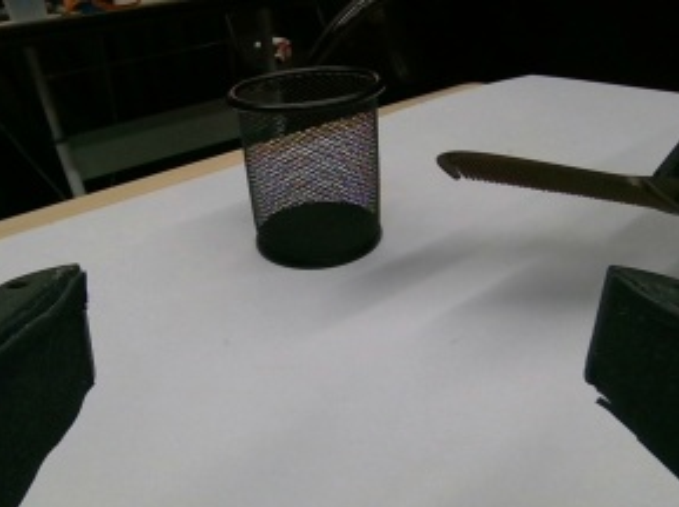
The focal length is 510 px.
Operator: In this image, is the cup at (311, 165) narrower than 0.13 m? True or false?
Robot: True.
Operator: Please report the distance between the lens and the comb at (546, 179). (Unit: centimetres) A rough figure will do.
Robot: 25 cm.
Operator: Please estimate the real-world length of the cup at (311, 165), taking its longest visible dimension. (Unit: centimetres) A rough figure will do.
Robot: 12 cm.
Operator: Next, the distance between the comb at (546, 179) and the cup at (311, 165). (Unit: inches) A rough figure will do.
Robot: 5 in.
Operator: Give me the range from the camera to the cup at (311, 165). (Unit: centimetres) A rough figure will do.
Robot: 28 cm.
